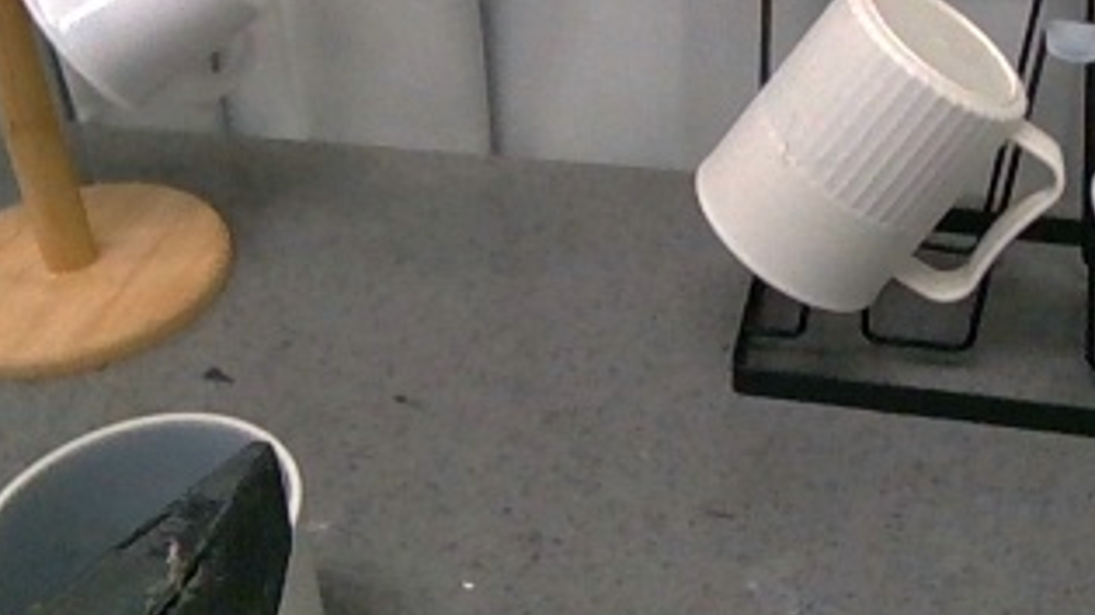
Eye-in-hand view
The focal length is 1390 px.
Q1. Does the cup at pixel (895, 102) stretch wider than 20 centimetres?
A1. No

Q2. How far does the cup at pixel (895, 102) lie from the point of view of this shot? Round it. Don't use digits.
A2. Forty-five centimetres

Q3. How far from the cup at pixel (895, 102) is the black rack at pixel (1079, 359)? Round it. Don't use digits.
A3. Seventeen centimetres

